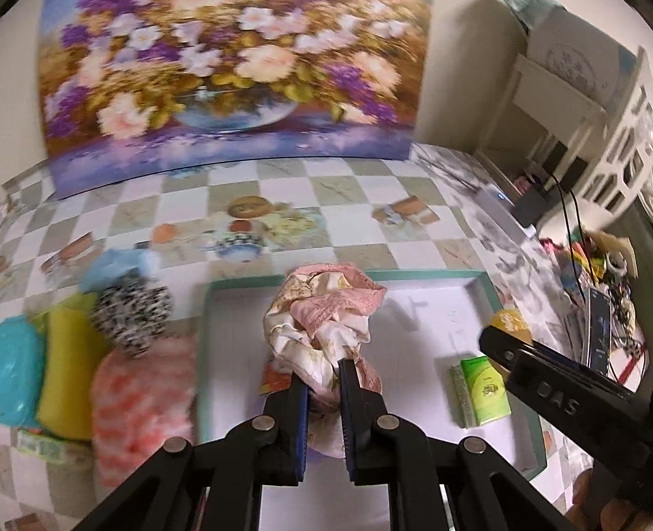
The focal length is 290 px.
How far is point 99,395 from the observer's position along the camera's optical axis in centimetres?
12.0

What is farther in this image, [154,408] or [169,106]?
[169,106]

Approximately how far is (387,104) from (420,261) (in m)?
0.252

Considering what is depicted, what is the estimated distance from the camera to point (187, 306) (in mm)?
237

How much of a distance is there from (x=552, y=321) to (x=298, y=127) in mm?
454

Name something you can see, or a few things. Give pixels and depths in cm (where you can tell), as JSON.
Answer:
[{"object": "flower painting", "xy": [229, 70], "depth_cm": 29.3}, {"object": "teal sponge", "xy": [9, 376]}, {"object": "yellow sponge", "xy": [67, 371]}, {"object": "pink striped cloth", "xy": [141, 399], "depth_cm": 15.7}, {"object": "black-and-white pouf", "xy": [132, 313], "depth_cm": 18.4}, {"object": "green packet", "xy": [484, 390], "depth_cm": 20.6}]

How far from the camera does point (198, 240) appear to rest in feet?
0.928

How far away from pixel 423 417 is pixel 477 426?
0.167ft

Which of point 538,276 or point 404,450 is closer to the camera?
point 404,450

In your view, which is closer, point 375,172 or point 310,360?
point 310,360

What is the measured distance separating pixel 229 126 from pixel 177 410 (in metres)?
0.345

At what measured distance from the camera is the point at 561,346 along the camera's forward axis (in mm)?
281

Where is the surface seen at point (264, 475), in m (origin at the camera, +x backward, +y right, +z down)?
(-0.059, -0.016, 0.055)

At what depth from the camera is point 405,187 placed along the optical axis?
15.52 inches

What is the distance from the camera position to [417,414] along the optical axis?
0.209 metres

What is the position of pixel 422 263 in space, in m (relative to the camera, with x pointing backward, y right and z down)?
(-0.317, 0.111, -0.004)

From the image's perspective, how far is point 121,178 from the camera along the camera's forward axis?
323 mm

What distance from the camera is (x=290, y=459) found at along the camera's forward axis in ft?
0.207
